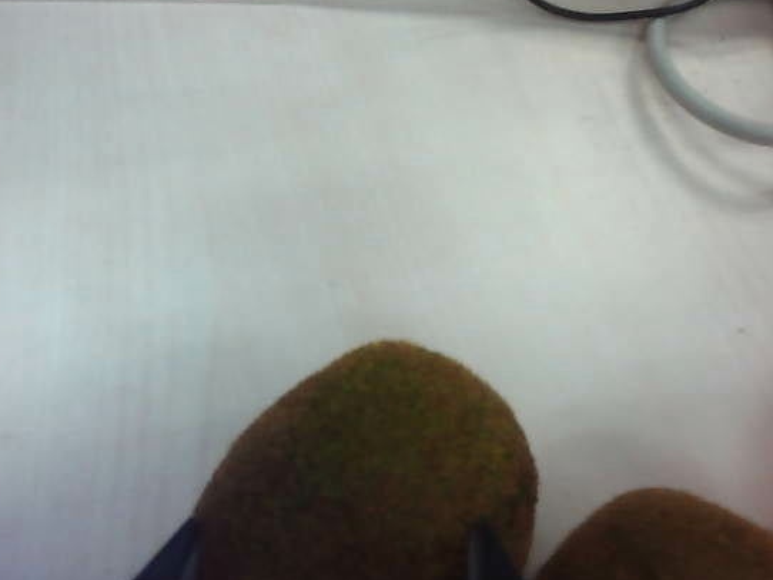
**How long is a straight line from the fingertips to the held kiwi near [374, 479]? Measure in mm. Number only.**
10

